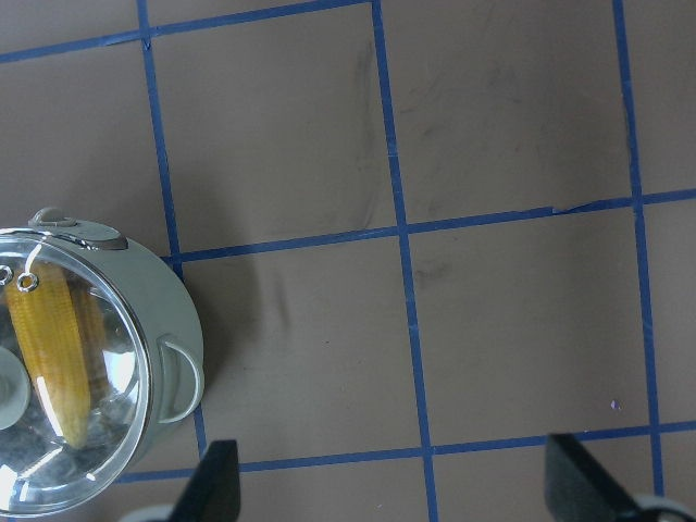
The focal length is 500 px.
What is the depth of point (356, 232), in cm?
52.6
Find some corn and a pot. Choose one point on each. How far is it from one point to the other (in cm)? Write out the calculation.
Corn: pixel (41, 312), depth ≈ 46.0 cm
Pot: pixel (102, 339), depth ≈ 47.6 cm
Offset across the image ≈ 5.6 cm
Depth offset = 47.6 - 46.0 = 1.6 cm
Distance = sqrt(offset across the image^2 + depth offset^2) = sqrt(5.6^2 + 1.6^2) = 5.8 cm
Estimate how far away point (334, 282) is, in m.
0.532
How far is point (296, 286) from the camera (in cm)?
53.4
